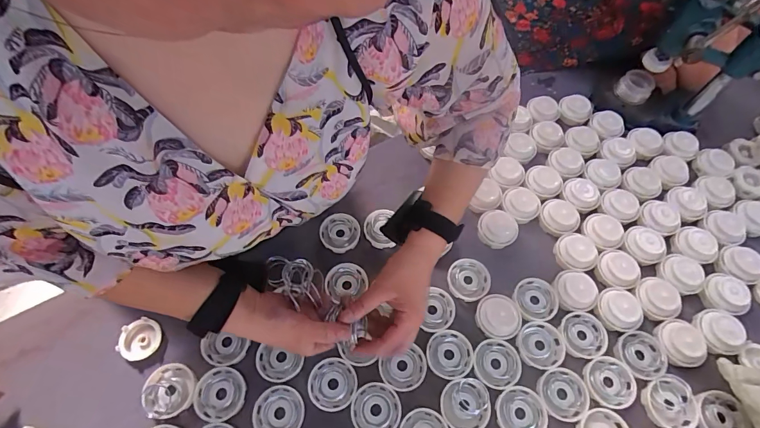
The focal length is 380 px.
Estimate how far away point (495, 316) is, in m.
0.51
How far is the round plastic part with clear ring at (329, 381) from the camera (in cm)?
49.7
